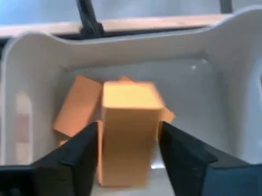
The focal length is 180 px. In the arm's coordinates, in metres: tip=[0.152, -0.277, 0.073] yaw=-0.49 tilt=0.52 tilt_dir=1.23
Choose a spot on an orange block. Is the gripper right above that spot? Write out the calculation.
Orange block: pixel (129, 130)
Spot straight below the gripper: (129, 128)
Gap right in the image ≈ -0.001 m
Gap up in the image ≈ 0.000 m
Image right, in the arm's axes = (cos(yaw), sin(yaw)) = (cos(-0.49), sin(-0.49)) = (0.882, -0.471)
Image up, in the arm's axes = (-sin(yaw), cos(yaw)) = (0.471, 0.882)
Move = gap right * image right + gap up * image up = -0.001 * (0.882, -0.471) + 0.000 * (0.471, 0.882) = (-0.001, 0.000) m
New position = tip + move = (0.152, -0.277) + (-0.001, 0.000) = (0.151, -0.277) m
Distance to move = sqrt((-0.001)^2 + 0.000^2) = 0.001 m
Lined up (within 0.02 m)? 0.001 < 0.02, so yes
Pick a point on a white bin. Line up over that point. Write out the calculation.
White bin: pixel (44, 49)
Spot straight below the gripper: (129, 128)
Gap right in the image ≈ -0.072 m
Gap up in the image ≈ 0.066 m
Image right, in the arm's axes = (cos(yaw), sin(yaw)) = (cos(-0.49), sin(-0.49)) = (0.882, -0.471)
Image up, in the arm's axes = (-sin(yaw), cos(yaw)) = (0.471, 0.882)
Move = gap right * image right + gap up * image up = -0.072 * (0.882, -0.471) + 0.066 * (0.471, 0.882) = (-0.032, 0.092) m
New position = tip + move = (0.152, -0.277) + (-0.032, 0.092) = (0.120, -0.185) m
Distance to move = sqrt((-0.032)^2 + 0.092^2) = 0.097 m
Lined up before the move (within 0.02 m)? 0.097 >= 0.02, so no
